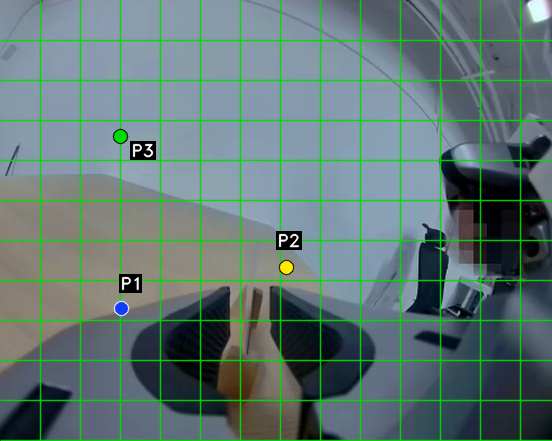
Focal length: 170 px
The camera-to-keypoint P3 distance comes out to 59.8 centimeters.
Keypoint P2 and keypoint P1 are 40.8 centimeters apart.
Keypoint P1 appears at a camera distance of 14.1 centimeters.
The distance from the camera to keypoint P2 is 49.1 centimeters.
